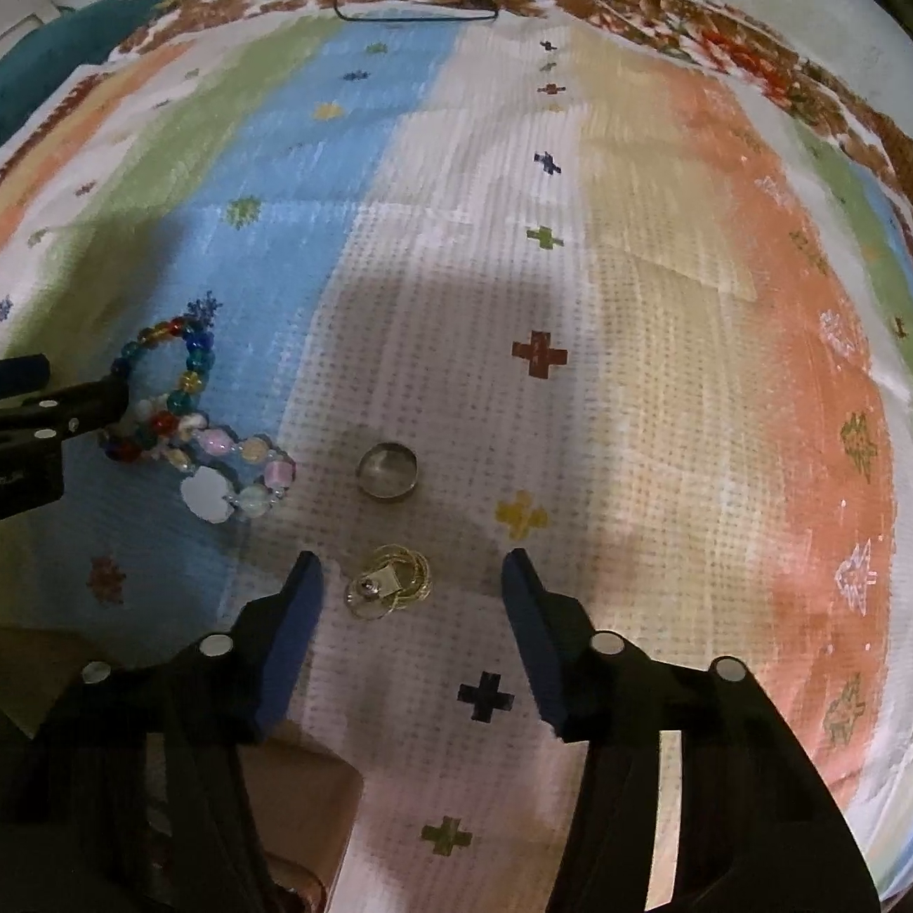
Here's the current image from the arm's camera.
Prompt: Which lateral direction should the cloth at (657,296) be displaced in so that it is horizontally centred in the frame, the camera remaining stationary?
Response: left

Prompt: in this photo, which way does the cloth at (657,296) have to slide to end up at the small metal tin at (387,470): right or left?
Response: left

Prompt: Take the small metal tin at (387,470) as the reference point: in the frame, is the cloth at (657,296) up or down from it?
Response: up

